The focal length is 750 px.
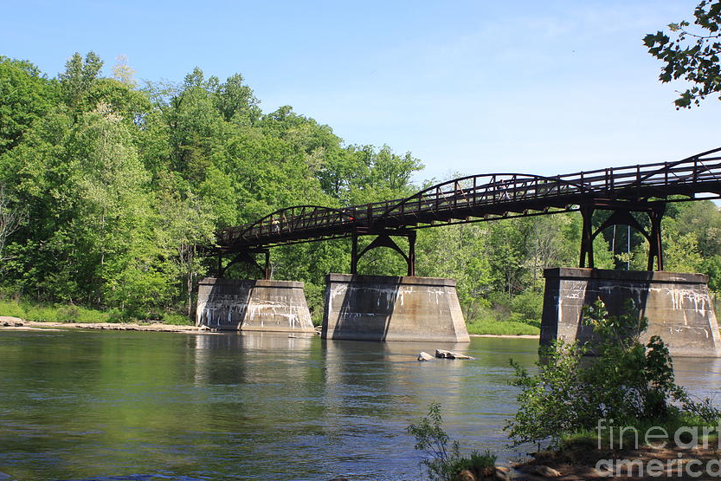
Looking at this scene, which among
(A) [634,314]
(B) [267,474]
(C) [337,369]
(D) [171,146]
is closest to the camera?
(B) [267,474]

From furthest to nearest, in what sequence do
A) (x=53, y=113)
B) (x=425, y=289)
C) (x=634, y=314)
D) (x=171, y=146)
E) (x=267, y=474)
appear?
1. (x=171, y=146)
2. (x=53, y=113)
3. (x=425, y=289)
4. (x=634, y=314)
5. (x=267, y=474)

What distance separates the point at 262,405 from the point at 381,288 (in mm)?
31451

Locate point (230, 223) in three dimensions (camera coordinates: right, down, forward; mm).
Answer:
(-11799, -1572, 68218)

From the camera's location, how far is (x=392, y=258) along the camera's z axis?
71.4 m

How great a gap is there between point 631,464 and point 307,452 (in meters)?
5.44

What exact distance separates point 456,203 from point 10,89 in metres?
45.5

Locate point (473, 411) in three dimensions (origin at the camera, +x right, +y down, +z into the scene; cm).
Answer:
(273, 414, 1815)

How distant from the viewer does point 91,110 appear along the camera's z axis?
74.3 meters

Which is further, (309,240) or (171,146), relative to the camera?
(171,146)

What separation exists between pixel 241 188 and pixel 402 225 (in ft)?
88.1

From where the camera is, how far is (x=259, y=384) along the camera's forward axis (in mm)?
23170

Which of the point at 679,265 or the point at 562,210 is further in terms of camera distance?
the point at 679,265

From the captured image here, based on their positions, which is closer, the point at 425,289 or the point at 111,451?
the point at 111,451

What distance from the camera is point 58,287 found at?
193 feet

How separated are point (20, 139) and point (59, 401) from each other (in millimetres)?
56818

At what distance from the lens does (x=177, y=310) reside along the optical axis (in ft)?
209

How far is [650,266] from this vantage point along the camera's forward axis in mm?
38801

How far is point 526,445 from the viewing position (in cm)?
1382

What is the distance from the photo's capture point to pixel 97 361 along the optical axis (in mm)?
28103

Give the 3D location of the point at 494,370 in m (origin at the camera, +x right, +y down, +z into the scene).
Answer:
(5.34, 5.17, 29.75)

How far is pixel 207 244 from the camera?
62050mm

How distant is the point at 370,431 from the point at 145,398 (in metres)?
6.85
